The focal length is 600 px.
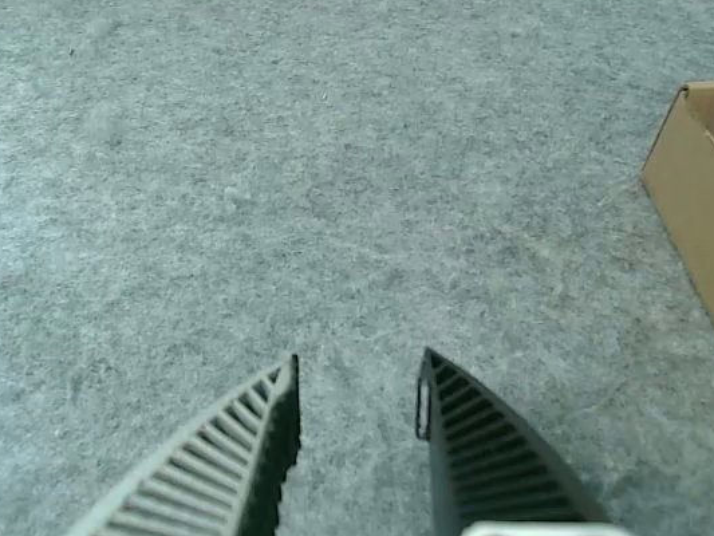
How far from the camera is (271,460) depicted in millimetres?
106

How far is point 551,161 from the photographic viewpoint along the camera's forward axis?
12.56 inches

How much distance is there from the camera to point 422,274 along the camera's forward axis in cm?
27.4

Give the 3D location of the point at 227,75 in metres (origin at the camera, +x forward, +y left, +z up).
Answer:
(0.372, 0.079, 0.117)

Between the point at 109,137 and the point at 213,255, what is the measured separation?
11.0 centimetres

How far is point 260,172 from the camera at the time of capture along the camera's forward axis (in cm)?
31.9

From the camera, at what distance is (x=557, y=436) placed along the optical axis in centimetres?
22.7

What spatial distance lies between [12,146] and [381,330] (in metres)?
0.23

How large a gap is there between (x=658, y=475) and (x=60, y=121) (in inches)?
13.62

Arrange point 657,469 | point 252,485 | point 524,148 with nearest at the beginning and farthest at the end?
point 252,485
point 657,469
point 524,148

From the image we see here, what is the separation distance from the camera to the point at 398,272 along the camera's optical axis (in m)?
0.28

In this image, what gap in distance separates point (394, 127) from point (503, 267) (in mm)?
109

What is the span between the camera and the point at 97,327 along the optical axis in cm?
26.5

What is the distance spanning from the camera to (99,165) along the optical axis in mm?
326

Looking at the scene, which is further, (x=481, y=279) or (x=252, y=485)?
(x=481, y=279)

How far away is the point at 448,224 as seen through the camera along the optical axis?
29.3 cm

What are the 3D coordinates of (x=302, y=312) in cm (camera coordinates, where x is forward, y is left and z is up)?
(26.6, 2.4, -2.0)

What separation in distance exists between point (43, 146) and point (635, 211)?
314 mm

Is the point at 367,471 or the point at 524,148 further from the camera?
the point at 524,148

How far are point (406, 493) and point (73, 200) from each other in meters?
0.22

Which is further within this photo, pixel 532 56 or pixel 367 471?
pixel 532 56

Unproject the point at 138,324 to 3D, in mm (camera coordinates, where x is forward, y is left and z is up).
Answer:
(266, 95, -25)

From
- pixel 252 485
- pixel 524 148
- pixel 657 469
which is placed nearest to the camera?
pixel 252 485
